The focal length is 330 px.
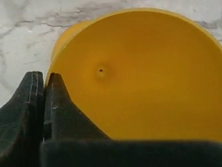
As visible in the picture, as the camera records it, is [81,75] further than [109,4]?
No

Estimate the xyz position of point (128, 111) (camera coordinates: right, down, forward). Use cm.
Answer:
(0.9, 1.4, 18.2)

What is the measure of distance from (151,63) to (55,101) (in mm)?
79

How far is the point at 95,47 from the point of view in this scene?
17.0cm

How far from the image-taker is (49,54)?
32.7cm

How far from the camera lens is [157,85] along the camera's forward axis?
6.97 inches

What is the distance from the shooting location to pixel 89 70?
17.9 centimetres

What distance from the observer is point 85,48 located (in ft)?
0.55

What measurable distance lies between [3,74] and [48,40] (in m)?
0.06

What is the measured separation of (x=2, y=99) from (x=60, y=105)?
9.73 inches

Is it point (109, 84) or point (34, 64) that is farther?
point (34, 64)

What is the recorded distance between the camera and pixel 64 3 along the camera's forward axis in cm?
32.1

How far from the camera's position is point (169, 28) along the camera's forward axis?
0.15m

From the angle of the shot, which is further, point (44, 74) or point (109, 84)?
point (44, 74)

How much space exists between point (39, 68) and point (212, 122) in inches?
8.23

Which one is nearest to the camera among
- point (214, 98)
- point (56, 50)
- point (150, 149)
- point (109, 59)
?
point (150, 149)

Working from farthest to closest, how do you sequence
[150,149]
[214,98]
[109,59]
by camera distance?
[109,59], [214,98], [150,149]

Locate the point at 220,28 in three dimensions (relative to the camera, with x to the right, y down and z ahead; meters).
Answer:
(0.105, -0.053, 0.331)

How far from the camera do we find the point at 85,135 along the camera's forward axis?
81mm

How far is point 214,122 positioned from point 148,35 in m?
0.05

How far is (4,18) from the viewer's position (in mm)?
320

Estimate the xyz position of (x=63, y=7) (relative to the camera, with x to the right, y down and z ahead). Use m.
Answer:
(-0.048, -0.075, 0.322)
